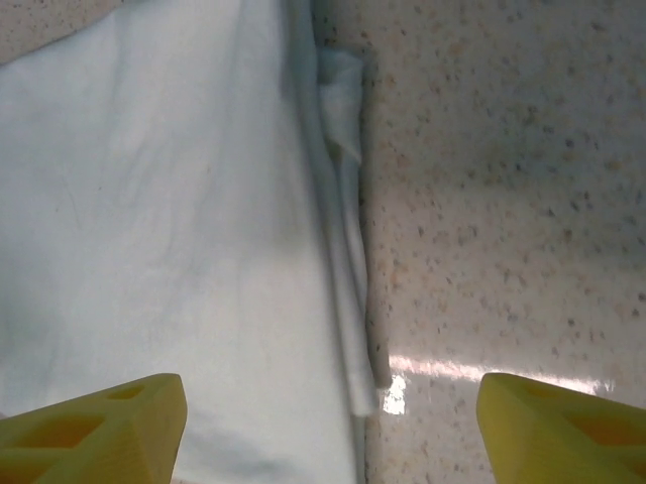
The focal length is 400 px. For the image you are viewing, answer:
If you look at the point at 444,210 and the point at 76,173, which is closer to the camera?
the point at 444,210

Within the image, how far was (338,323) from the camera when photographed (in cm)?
16.1

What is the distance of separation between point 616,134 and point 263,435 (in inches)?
7.31

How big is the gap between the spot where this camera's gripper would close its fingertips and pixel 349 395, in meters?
0.079

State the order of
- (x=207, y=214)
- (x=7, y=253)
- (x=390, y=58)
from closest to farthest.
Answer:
1. (x=390, y=58)
2. (x=207, y=214)
3. (x=7, y=253)

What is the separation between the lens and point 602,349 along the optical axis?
126 millimetres

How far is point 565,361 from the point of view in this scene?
5.18 inches

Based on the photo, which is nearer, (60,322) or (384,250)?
(384,250)

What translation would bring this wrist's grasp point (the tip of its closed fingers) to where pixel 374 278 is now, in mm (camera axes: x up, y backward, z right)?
(22, -64, 19)

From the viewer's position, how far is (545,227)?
0.419ft

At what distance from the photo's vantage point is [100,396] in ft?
0.253

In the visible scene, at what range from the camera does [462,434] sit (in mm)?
152

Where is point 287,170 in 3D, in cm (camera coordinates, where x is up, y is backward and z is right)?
(2.9, -15.4, -1.5)

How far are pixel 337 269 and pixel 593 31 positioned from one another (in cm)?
11.1

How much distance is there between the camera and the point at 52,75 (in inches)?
8.49

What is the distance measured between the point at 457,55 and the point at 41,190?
0.234 m

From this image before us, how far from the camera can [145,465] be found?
7.5cm

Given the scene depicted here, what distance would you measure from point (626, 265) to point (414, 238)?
66 mm

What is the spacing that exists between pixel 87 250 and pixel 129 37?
0.382 feet

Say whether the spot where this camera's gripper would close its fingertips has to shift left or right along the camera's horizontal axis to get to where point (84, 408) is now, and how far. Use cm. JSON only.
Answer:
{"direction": "left", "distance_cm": 4.6}

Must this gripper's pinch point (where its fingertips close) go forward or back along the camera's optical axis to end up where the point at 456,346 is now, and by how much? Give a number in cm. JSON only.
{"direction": "forward", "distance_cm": 5.4}

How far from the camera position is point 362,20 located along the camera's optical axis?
0.464 ft

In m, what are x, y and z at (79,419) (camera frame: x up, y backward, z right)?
(-0.032, -0.071, -0.044)

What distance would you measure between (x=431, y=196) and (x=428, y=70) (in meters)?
0.043

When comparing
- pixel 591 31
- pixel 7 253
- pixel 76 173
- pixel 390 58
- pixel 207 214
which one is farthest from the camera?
pixel 7 253

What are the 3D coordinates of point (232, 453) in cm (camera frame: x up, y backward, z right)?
(-10.5, -19.9, -4.7)

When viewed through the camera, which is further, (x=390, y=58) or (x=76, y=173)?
(x=76, y=173)
